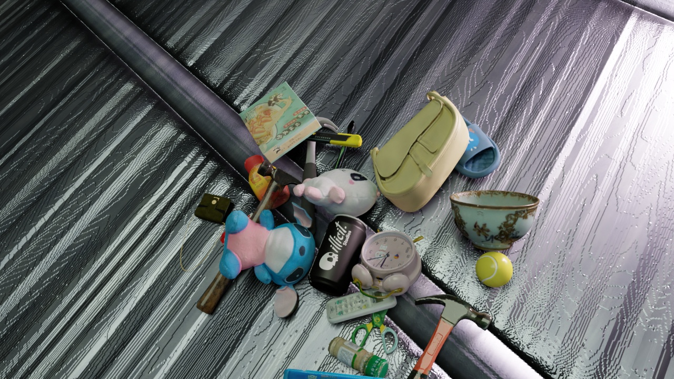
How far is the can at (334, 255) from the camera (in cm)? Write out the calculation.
Endpoints: (353, 216), (324, 293)
Actual size ≈ 16.0 cm
Apparent size = √((353 − 324)² + (293 − 216)²) = 82 px
Focal length ≈ 480 px
Distance = focal length × actual size ÷ apparent size = 480 × 16.0 ÷ 82 = 93.7 cm
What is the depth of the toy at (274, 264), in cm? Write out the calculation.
Endpoints: (307, 227), (275, 313)
Actual size ≈ 17.9 cm
Apparent size = √((307 − 275)² + (313 − 227)²) = 92 px
Distance = focal length × actual size ÷ apparent size = 480 × 17.9 ÷ 92 = 93.4 cm
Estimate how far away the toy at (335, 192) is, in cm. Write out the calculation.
Endpoints: (305, 178), (367, 211)
Actual size ≈ 14.2 cm
Apparent size = √((367 − 305)² + (211 − 178)²) = 70 px
Distance = focal length × actual size ÷ apparent size = 480 × 14.2 ÷ 70 = 97.4 cm
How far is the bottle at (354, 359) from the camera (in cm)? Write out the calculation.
Endpoints: (329, 343), (386, 373)
Actual size ≈ 11.3 cm
Apparent size = √((386 − 329)² + (373 − 343)²) = 64 px
Distance = focal length × actual size ÷ apparent size = 480 × 11.3 ÷ 64 = 84.8 cm
